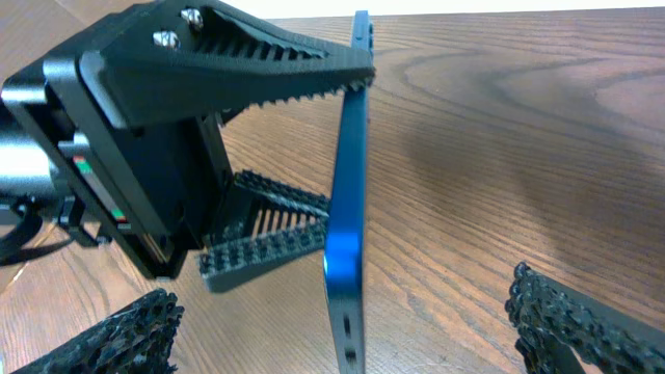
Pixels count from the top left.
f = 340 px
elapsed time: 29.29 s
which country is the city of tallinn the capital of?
tallinn is the capital of estonia.
The point at (348, 208) is how far from the point at (195, 309), in millimeters?
about 400mm
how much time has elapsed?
29.29 seconds have elapsed.
Which is farther from the spot the photo was taken from, the point at (572, 119) or the point at (548, 41)?
the point at (548, 41)
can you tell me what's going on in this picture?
a black gripper with ridged fingers is over a brown wood-grain surface. a slim, shiny blue object is at its fingers, and more dark textured parts poke in from the bottom corners.
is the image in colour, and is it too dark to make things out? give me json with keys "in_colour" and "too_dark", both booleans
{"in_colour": true, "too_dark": false}
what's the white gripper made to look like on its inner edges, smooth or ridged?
the gripper is actually black, and its inner edges are ridged.
Could you work out the distance between the point at (572, 119) and the point at (122, 256), in millimeters?
about 629mm
